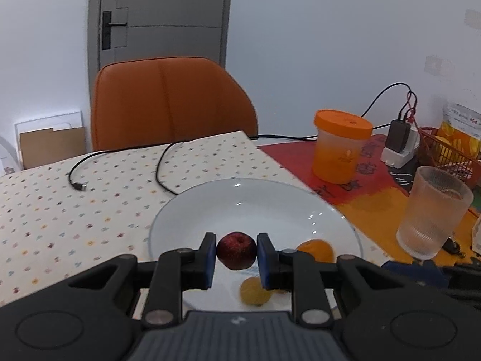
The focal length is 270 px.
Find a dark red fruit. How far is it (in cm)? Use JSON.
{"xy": [237, 247], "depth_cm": 13.6}
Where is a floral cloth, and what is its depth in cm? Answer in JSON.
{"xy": [24, 231], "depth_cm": 25.7}
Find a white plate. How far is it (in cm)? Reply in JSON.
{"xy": [293, 215], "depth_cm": 32.1}
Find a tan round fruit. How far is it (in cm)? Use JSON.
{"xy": [253, 294], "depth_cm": 21.3}
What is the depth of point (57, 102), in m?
1.31
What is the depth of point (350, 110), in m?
0.93
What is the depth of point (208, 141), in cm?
53.7
